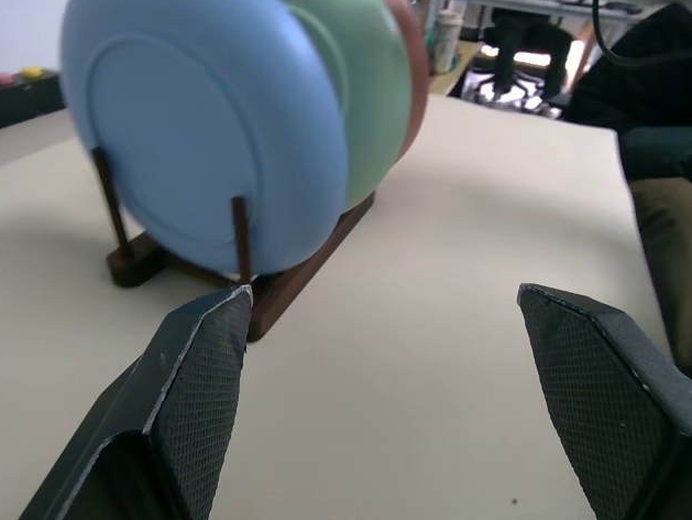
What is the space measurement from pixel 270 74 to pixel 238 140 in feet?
0.12

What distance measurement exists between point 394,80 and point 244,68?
12.7 centimetres

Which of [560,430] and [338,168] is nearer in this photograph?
[560,430]

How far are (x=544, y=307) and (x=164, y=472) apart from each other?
7.5 centimetres

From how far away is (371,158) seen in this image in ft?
0.95

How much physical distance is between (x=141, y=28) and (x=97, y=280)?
18.0 cm

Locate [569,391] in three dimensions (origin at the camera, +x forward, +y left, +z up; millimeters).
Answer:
(80, -41, -24)

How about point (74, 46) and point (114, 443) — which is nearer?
point (114, 443)

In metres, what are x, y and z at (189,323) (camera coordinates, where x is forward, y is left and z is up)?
(0.074, 0.027, -0.011)

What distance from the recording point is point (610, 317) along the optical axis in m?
0.07

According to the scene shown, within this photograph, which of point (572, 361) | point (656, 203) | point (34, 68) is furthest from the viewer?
point (656, 203)

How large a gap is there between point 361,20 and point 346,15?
0.01 meters

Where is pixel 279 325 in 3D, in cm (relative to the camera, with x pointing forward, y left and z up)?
(28.2, 4.3, -4.3)

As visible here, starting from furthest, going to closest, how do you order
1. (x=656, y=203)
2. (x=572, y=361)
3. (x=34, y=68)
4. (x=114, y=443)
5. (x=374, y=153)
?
1. (x=656, y=203)
2. (x=34, y=68)
3. (x=374, y=153)
4. (x=572, y=361)
5. (x=114, y=443)

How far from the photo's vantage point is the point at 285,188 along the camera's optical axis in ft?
0.70

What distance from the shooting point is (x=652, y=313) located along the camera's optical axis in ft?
1.07

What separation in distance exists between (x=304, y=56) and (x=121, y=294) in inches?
7.98

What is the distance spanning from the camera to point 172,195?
25.1 centimetres

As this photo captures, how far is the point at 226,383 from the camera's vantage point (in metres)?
0.08

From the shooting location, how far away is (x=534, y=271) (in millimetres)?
354

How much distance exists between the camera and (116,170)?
26.4 centimetres

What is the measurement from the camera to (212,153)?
21.7 centimetres

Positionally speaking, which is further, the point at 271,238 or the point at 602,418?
the point at 271,238
